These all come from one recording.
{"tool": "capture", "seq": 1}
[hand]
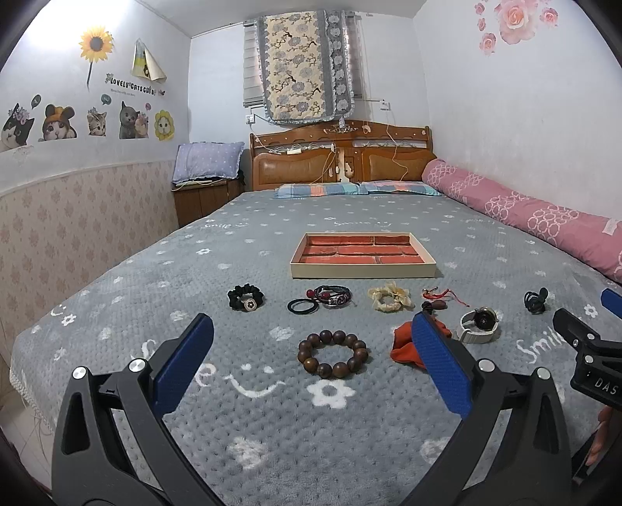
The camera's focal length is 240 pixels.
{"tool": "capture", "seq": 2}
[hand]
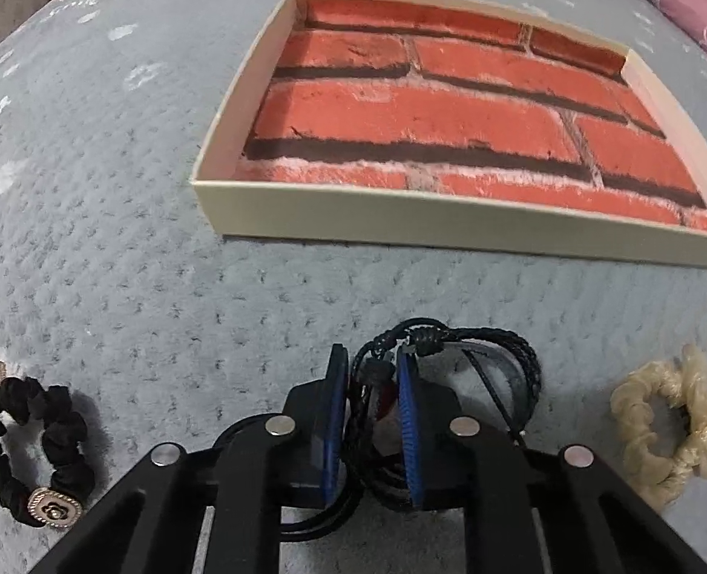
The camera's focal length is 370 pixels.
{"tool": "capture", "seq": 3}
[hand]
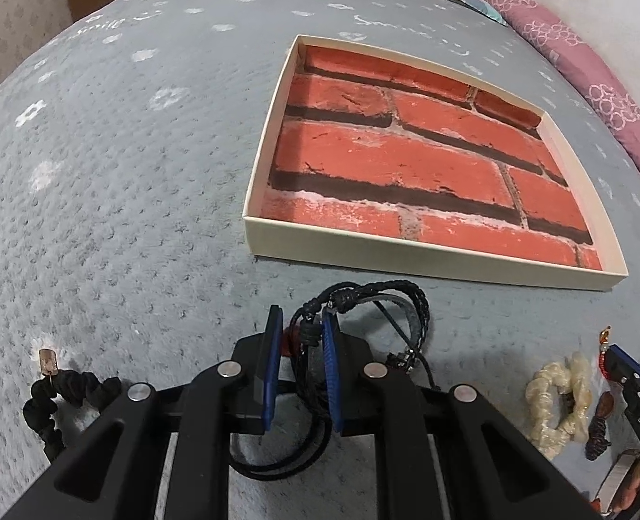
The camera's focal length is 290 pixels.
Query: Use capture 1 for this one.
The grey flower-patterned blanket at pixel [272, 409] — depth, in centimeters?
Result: 22
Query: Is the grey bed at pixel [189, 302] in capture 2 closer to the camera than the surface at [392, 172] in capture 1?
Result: Yep
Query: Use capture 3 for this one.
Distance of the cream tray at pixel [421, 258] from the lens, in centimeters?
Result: 14
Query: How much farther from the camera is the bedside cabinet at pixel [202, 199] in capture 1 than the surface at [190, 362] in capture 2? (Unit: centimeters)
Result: 186
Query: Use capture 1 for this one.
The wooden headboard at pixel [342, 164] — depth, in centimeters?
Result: 210
